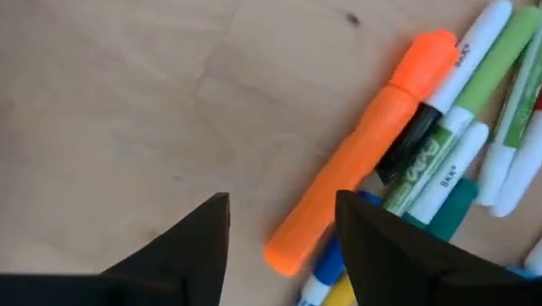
### What depth would a depth sensor at the camera report for the orange highlighter at (x=361, y=155)? Report lengths in centimeters.
approximately 16 centimeters

### What depth would a depth sensor at the camera report for point (x=447, y=234)? Report lengths in centimeters.
approximately 17 centimeters

### What depth would a depth sensor at the camera report for point (x=190, y=47)? Report lengths in centimeters.
approximately 15 centimeters

### What depth would a depth sensor at the camera report for point (x=246, y=74)? Report lengths in centimeters.
approximately 15 centimeters

